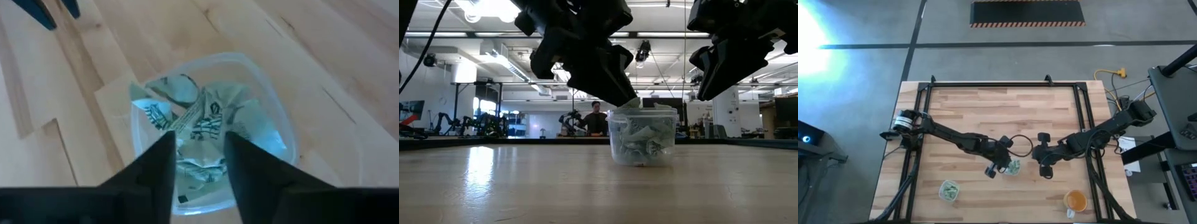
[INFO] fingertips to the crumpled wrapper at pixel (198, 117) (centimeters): 2.9
